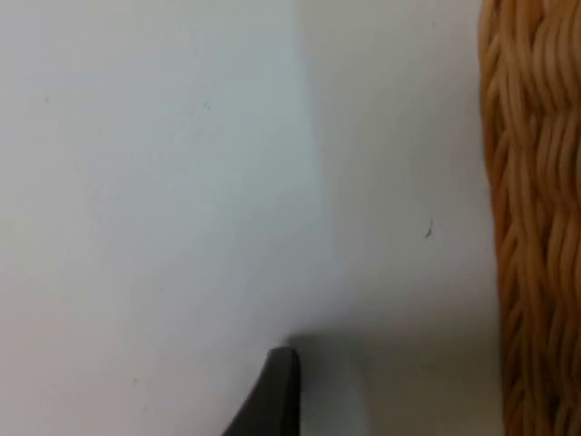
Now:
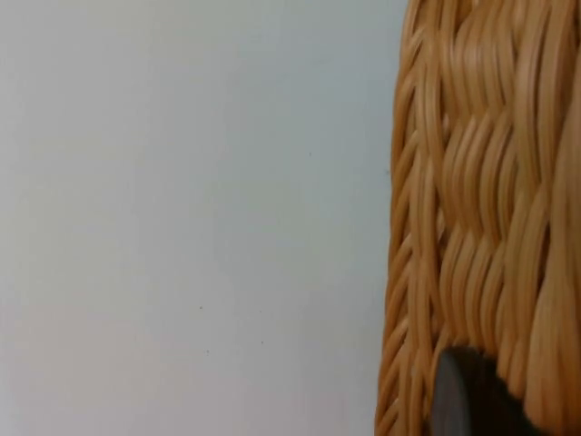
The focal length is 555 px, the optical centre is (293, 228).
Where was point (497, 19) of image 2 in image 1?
moved
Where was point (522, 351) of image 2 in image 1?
moved
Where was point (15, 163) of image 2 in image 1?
out of view
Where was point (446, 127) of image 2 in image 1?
moved
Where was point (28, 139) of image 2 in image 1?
out of view
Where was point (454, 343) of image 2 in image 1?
moved
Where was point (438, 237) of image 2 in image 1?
moved
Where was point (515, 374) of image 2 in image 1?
moved
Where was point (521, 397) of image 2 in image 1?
on the gripper
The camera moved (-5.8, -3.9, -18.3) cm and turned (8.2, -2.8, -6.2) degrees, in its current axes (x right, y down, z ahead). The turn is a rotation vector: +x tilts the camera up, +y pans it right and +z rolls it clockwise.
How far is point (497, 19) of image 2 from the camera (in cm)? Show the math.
In image 1: it moved, so can't triangulate
Depth ≈ 11.1 cm
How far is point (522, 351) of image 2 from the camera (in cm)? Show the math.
In image 1: it moved, so can't triangulate
Depth ≈ 9.8 cm
